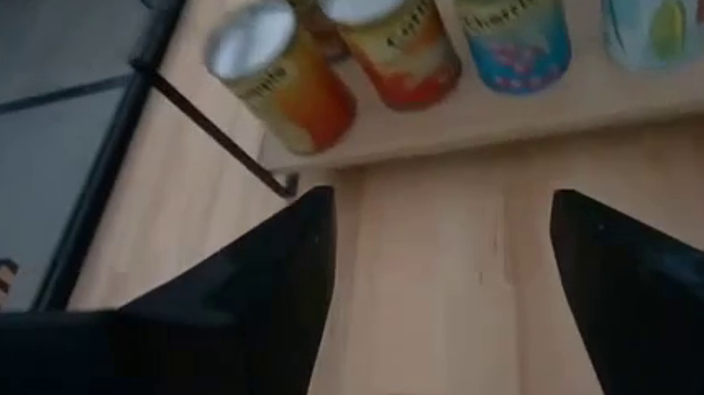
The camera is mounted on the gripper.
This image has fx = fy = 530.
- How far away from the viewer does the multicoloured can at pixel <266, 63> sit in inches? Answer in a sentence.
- The camera's distance to the multicoloured can at pixel <266, 63> comes out to 12.8 in.
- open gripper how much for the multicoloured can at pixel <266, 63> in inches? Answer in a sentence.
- Width-wise, the multicoloured can at pixel <266, 63> comes in at 2.3 in.
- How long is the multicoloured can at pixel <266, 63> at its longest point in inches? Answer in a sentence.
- Measured along its longest side, the multicoloured can at pixel <266, 63> is about 4.5 in.
